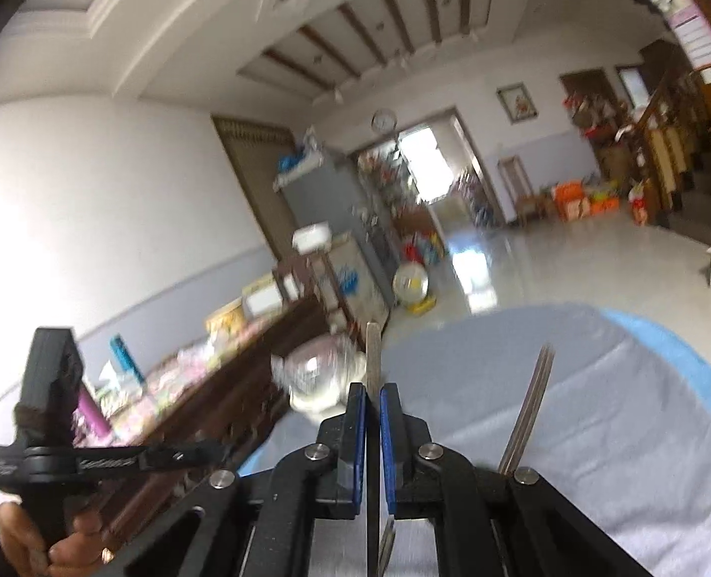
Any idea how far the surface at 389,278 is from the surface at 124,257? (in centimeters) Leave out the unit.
243
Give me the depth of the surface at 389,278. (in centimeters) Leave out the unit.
316
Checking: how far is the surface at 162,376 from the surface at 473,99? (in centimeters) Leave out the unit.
481
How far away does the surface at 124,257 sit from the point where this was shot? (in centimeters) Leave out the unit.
140
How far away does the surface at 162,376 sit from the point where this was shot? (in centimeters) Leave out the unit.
89
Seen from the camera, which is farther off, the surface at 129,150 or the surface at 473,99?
surface at 473,99
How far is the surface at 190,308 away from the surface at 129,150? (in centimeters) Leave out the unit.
122
